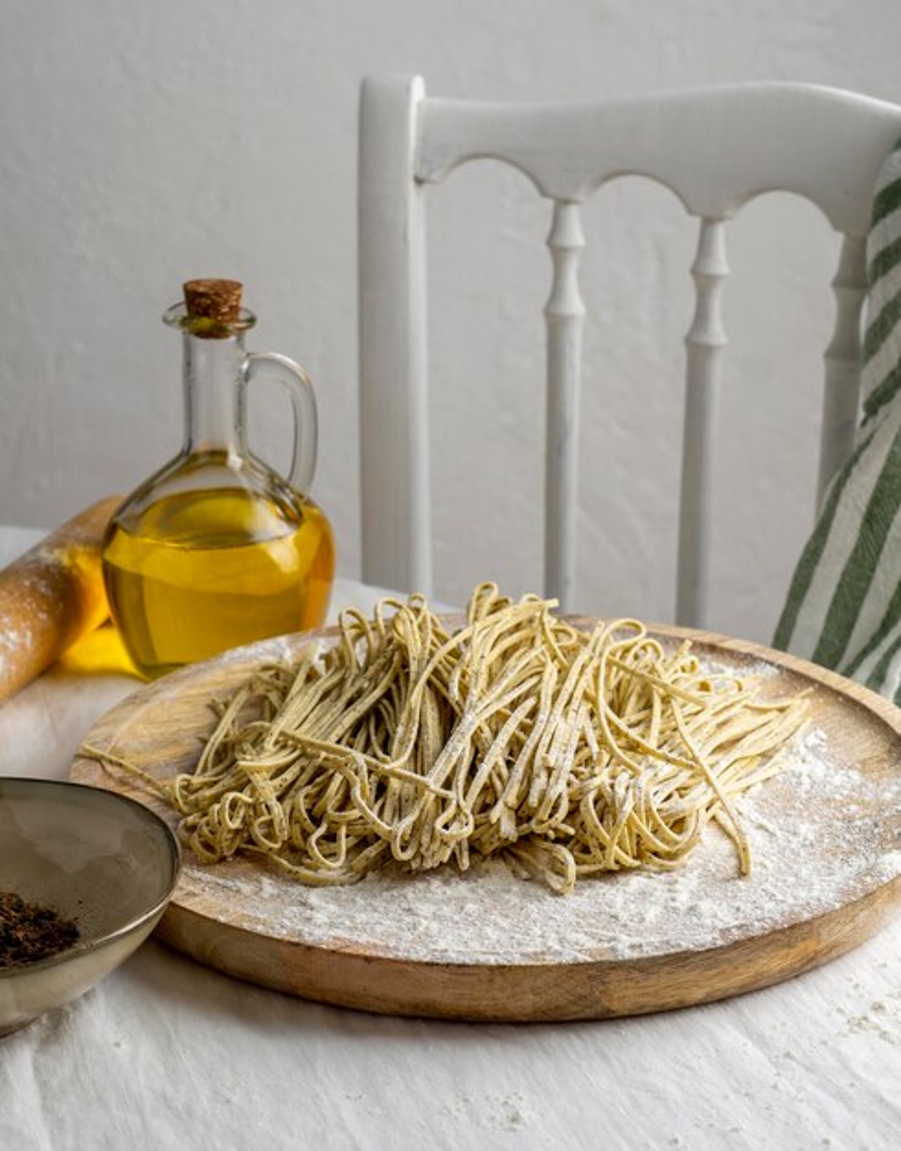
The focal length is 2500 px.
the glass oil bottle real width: 0.094 m.
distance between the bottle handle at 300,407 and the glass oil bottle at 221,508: 0.080 m.
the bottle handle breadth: 0.034 m.
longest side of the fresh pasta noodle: 0.284 m.
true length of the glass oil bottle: 0.173 m.
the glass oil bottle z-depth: 1.155 m.
